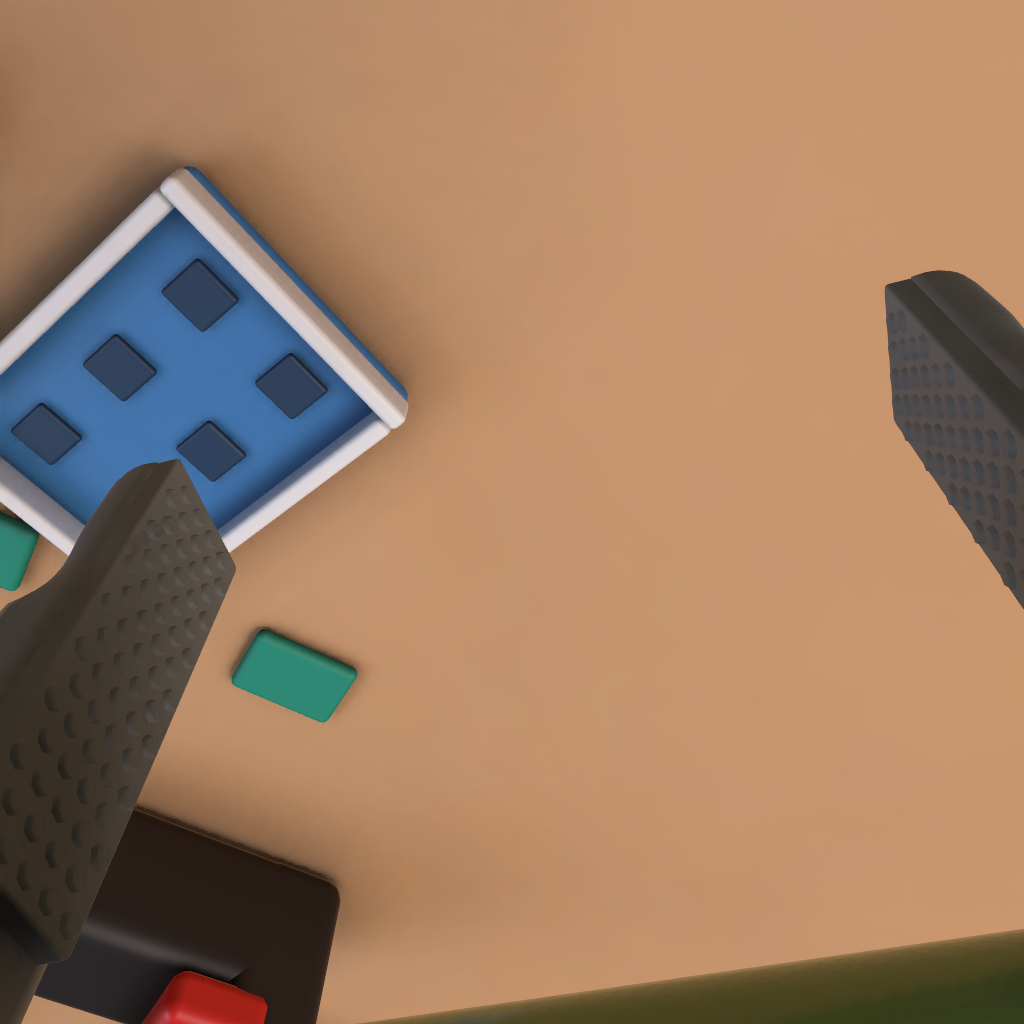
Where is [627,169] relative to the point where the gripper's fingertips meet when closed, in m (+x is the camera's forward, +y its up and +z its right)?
(0.118, 0.082, 0.029)

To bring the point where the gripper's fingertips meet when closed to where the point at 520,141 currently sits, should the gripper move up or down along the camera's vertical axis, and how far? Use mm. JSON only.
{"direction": "up", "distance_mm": 88}

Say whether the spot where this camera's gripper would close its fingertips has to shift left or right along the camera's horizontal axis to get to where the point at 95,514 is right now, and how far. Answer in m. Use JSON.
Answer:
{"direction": "left", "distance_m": 0.062}

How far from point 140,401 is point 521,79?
14.7 centimetres

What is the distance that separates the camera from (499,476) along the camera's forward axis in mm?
317

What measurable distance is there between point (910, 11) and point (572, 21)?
0.275 ft

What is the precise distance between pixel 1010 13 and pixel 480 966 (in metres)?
0.428

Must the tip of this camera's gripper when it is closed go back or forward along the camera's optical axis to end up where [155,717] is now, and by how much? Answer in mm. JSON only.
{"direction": "back", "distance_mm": 21}

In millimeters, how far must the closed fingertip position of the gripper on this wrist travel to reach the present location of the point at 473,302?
149

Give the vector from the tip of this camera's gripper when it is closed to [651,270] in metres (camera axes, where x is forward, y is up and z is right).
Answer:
(0.133, 0.058, 0.037)

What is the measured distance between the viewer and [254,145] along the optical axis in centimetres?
26.3

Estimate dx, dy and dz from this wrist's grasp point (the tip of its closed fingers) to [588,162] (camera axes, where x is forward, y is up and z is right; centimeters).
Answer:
(11.7, 8.4, 1.8)

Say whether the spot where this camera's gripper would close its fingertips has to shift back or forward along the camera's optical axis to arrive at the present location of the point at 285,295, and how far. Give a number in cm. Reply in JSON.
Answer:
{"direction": "forward", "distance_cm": 12.0}

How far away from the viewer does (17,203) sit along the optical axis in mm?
273

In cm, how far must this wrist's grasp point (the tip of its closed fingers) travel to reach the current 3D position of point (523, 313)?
14.9

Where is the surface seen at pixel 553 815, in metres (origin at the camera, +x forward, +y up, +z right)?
(0.404, -0.126, 0.017)

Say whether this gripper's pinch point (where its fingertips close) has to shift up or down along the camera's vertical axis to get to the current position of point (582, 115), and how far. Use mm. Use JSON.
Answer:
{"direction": "up", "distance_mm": 94}

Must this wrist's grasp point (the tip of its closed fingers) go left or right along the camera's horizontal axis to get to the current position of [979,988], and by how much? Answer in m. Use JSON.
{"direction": "right", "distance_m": 0.017}

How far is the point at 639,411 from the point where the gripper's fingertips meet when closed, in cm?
16.2

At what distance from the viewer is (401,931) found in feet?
1.475
